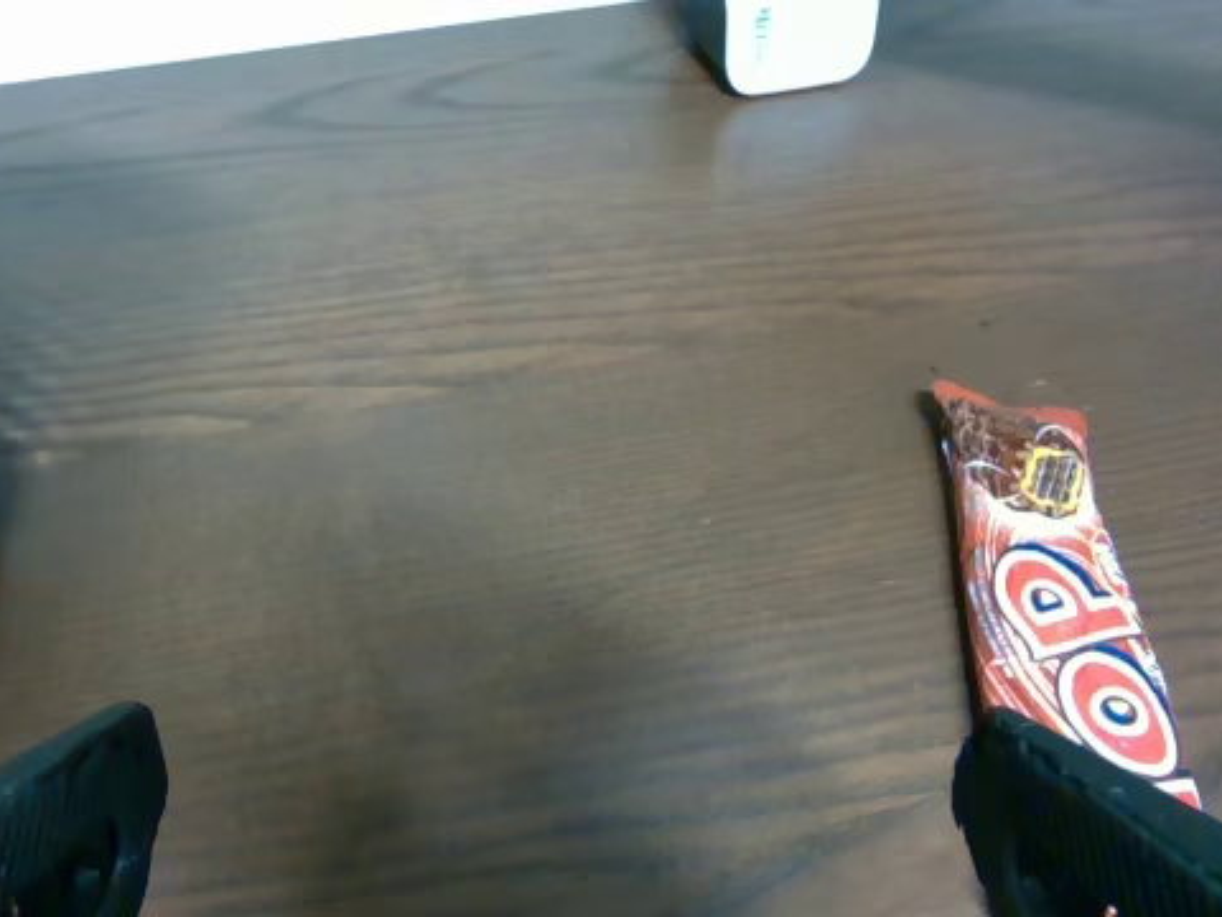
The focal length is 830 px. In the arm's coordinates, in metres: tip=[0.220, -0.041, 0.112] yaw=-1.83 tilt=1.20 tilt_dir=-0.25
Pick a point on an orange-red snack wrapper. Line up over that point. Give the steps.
Orange-red snack wrapper: pixel (1065, 658)
Going straight down, the gripper lands: below the image
Gap right in the image ~ 0.132 m
Gap up in the image ~ 0.068 m
Image right, in the arm's axes = (cos(yaw), sin(yaw)) = (cos(-1.83), sin(-1.83)) = (-0.256, -0.967)
Image up, in the arm's axes = (-sin(yaw), cos(yaw)) = (0.967, -0.256)
Move = gap right * image right + gap up * image up = 0.132 * (-0.256, -0.967) + 0.068 * (0.967, -0.256) = (0.032, -0.145) m
Target = tip + move = (0.220, -0.041) + (0.032, -0.145) = (0.252, -0.186) m
Distance to move = sqrt(0.032**2 + (-0.145)**2) = 0.148 m
Lined up already (within 0.02 m)? 0.148 >= 0.02, so no
